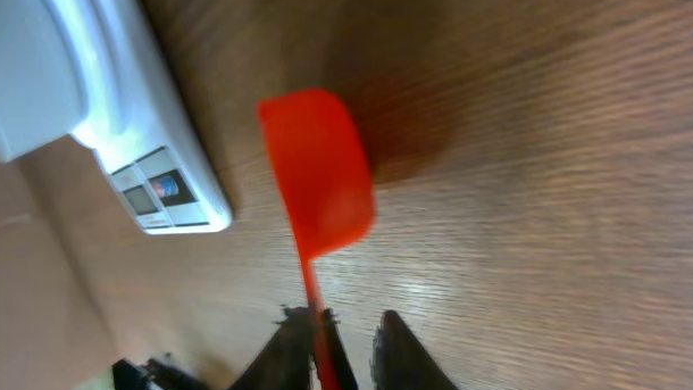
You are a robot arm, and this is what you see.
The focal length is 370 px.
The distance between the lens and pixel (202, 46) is 19.8 cm.
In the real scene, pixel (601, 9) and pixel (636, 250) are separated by 6.4 cm, point to point.
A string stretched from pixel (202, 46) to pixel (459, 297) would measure 18.0 cm.
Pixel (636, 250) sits 10.1 cm from the camera.
